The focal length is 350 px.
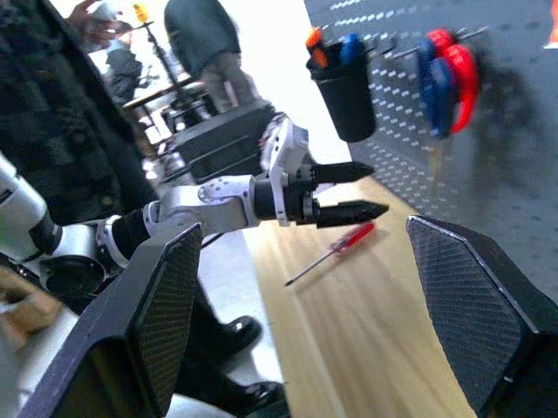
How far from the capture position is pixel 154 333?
0.066m

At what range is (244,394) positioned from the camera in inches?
41.07

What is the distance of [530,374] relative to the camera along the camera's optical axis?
59mm

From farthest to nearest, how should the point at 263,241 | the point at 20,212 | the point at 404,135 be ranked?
1. the point at 263,241
2. the point at 404,135
3. the point at 20,212

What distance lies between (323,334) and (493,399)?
0.400 m

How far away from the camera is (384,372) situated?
37.1 cm

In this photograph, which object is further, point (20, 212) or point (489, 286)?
point (20, 212)

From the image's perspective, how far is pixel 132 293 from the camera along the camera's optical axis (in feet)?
0.213

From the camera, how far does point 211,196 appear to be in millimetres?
383

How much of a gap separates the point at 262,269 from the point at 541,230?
1.353 feet

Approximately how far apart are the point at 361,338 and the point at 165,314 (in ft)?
1.291

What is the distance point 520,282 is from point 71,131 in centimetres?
77.0

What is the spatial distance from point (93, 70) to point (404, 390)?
80.0 centimetres

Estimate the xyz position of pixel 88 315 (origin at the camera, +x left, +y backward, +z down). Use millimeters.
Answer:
(34, -62, 19)

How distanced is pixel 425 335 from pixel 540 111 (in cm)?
25.8

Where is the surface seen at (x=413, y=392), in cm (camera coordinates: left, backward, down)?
(-14.0, -34.1, 18.4)

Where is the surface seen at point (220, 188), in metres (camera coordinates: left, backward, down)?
(0.061, -0.388, -0.023)

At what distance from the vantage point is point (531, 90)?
0.799 feet

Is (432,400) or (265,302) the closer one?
(432,400)

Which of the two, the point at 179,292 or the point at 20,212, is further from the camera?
the point at 20,212

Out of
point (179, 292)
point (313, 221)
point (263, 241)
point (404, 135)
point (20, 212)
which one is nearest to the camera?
point (179, 292)

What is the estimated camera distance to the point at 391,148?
1.790 feet

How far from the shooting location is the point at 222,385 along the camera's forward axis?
99.6cm
